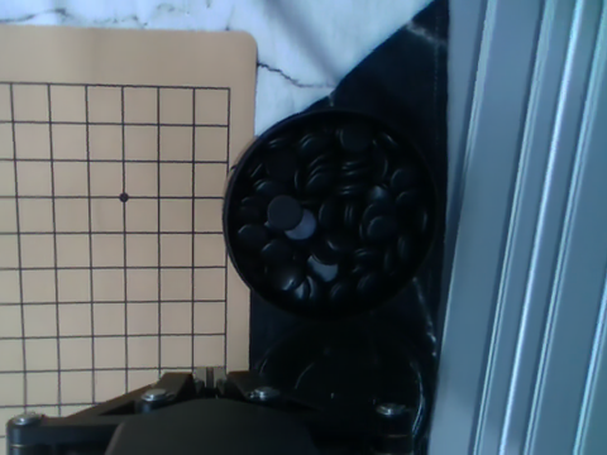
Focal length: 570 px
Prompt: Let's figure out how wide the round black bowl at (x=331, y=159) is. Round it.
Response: 13 centimetres.

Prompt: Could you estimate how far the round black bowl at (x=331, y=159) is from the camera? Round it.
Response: 34 centimetres.

